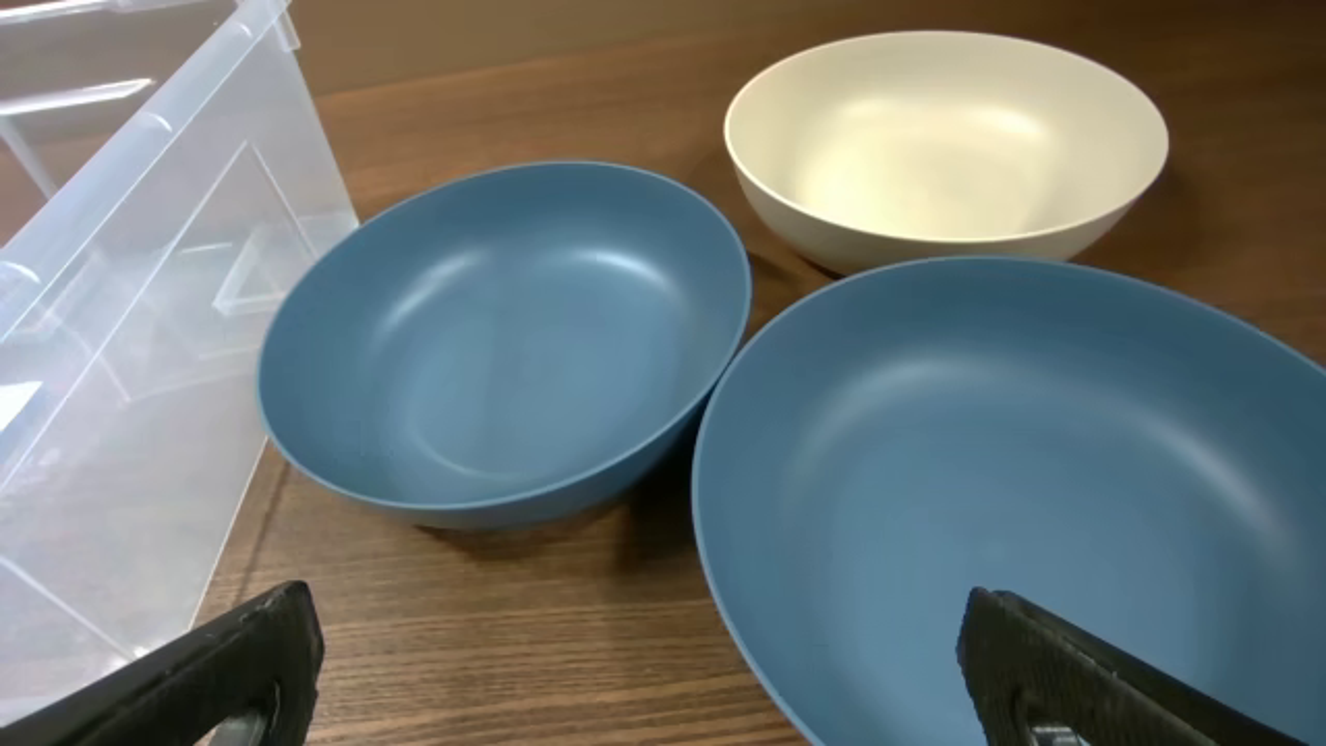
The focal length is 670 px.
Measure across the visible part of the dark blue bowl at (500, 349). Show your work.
Actual size: about 18.9 cm
Opposite edges: (262, 410), (748, 288)
Apparent size = sqrt((748 - 262)^2 + (410 - 288)^2) = 501 px
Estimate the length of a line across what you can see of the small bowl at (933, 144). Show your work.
Actual size: about 19.1 cm
Opposite edges: (733, 162), (1165, 133)
Apparent size = sqrt((1165 - 733)^2 + (162 - 133)^2) = 433 px
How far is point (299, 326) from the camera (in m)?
0.286
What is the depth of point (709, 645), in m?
0.218
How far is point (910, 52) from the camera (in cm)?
39.8
